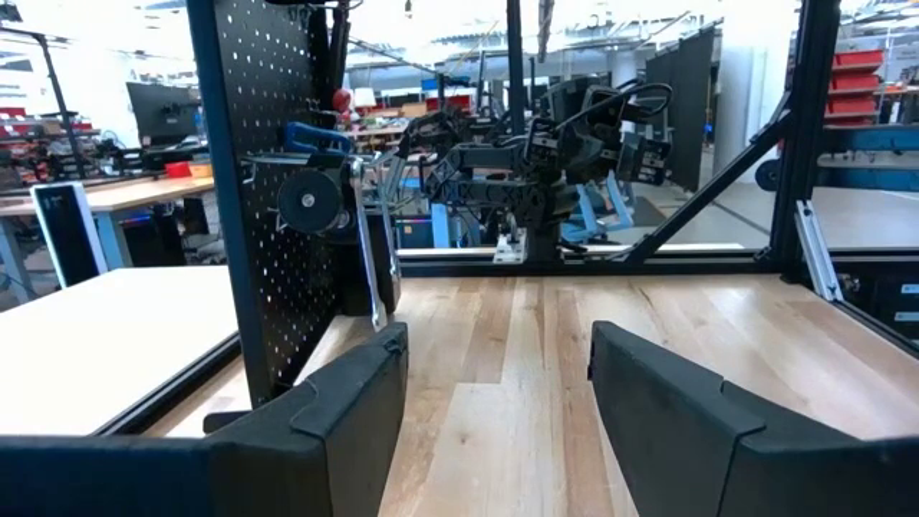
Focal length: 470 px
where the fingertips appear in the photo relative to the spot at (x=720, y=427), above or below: Above
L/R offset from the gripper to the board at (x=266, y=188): Left: 17.1 cm
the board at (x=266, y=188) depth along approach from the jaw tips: 27.8 cm
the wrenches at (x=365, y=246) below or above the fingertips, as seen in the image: Above
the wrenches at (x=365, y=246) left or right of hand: Left
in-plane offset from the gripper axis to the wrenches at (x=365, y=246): Left: 8.5 cm, then down: 5.5 cm
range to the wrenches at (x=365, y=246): 35.6 cm
